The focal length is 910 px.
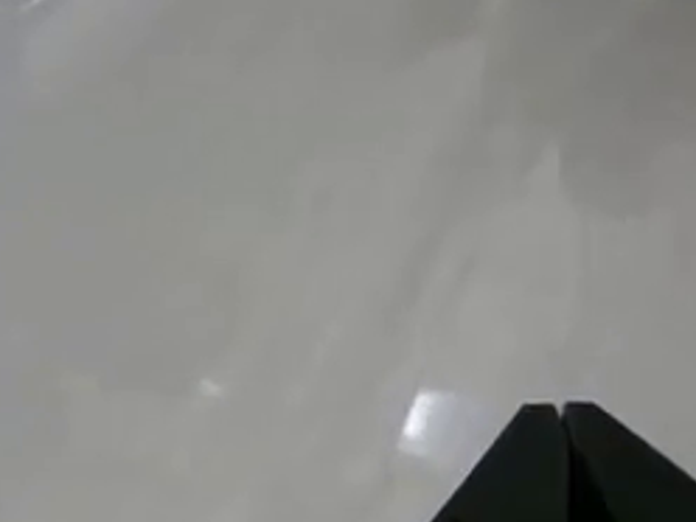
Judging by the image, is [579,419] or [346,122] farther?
[346,122]

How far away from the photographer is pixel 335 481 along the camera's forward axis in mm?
221

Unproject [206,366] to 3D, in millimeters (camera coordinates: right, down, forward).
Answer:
(-36, 28, 245)

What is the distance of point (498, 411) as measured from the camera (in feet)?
0.776

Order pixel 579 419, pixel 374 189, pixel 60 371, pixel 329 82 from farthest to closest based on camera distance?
pixel 329 82
pixel 374 189
pixel 60 371
pixel 579 419

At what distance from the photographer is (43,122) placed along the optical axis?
315 millimetres

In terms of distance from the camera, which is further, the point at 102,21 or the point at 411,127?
the point at 102,21

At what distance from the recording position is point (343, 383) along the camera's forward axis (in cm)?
24.2

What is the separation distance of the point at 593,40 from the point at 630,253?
12.5 centimetres

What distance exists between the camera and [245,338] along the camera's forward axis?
0.252 m

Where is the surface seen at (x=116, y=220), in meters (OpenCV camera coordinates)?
(-0.067, -0.012, 0.283)

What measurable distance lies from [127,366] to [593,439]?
0.174 meters

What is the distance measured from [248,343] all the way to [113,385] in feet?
0.116

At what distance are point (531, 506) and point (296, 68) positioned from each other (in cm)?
28.5

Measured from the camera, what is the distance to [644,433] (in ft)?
0.761

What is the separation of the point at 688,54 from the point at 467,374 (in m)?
0.200

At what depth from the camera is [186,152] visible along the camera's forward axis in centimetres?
30.6

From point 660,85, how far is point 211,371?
0.703ft

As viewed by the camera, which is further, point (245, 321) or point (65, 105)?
point (65, 105)

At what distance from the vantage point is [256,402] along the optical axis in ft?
0.777

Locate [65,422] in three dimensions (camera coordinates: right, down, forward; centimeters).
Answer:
(-6.8, 4.0, 23.2)

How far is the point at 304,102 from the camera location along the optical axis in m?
0.329

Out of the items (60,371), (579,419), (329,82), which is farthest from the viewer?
(329,82)
